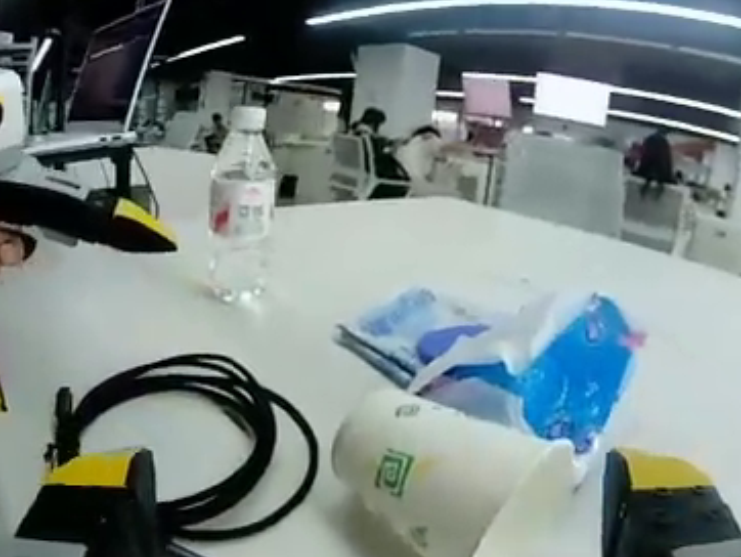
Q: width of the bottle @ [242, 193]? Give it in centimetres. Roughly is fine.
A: 5 centimetres wide.
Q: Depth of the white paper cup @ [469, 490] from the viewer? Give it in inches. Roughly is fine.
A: Somewhere near 5 inches.
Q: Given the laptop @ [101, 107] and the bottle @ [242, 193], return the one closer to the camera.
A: It looks like the bottle is nearer.
